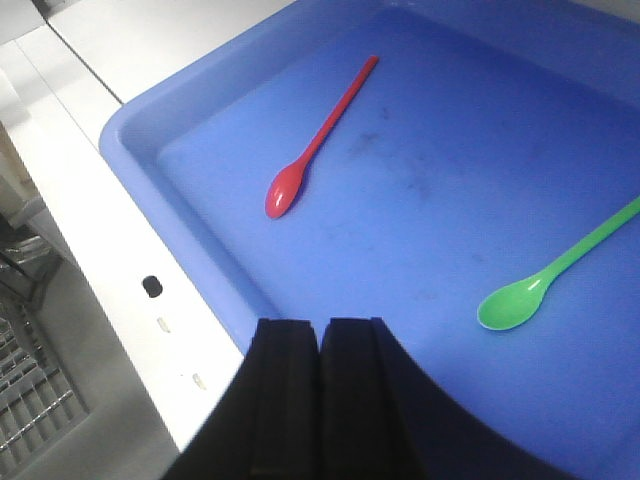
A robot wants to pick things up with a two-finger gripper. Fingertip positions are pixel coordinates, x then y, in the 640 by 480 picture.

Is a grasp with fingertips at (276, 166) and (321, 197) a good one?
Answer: Yes

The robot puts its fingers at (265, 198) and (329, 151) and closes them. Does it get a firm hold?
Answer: No

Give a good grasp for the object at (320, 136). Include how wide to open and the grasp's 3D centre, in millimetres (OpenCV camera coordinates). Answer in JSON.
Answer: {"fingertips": [[263, 166], [336, 183]], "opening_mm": 50, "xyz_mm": [-12, -30, 292]}

